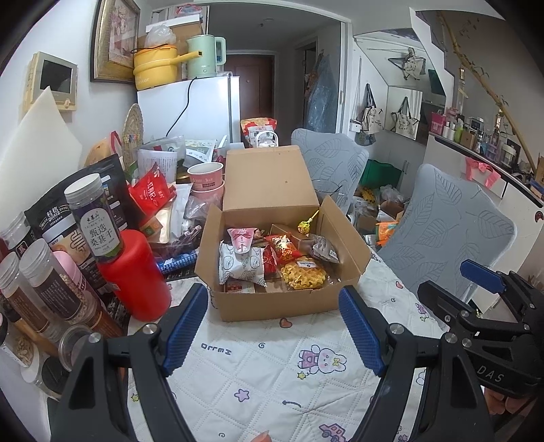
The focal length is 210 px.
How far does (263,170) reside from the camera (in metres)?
0.55

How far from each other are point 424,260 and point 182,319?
0.75m

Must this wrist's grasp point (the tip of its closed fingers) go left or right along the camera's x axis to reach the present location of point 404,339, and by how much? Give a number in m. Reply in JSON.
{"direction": "right", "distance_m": 0.058}

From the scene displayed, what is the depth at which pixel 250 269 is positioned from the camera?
36.1cm

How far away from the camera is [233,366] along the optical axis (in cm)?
26.8

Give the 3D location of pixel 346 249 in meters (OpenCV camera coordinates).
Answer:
(0.138, 0.035, 0.363)

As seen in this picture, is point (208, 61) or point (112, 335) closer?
point (112, 335)

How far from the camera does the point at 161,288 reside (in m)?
0.33

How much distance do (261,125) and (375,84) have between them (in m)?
1.66

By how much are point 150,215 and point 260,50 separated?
3.82 meters

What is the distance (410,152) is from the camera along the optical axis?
66.92 inches

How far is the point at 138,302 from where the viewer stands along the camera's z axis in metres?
0.28

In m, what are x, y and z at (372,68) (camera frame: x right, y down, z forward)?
(1.026, -1.634, 1.442)

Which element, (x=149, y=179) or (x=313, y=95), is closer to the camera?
(x=149, y=179)

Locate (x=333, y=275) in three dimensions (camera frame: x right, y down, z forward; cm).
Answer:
(12.8, 9.2, 40.7)

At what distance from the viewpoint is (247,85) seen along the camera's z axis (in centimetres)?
306.9

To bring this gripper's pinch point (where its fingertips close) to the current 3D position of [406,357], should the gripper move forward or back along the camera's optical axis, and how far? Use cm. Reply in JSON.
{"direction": "back", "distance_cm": 7.3}

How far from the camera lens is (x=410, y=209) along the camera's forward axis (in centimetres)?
63.8

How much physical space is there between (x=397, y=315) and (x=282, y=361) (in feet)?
0.77

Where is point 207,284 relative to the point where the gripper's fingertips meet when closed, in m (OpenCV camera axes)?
(-0.089, 0.042, 0.150)

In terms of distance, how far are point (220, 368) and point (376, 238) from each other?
4.738ft

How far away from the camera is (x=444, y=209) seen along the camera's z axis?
52.2cm

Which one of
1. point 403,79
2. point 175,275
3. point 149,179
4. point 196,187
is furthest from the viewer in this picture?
point 403,79

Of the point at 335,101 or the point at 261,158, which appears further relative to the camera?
the point at 335,101

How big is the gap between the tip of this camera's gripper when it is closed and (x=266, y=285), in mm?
252

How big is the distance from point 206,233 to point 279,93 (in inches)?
143.07

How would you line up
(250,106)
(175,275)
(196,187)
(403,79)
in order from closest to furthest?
1. (175,275)
2. (196,187)
3. (403,79)
4. (250,106)
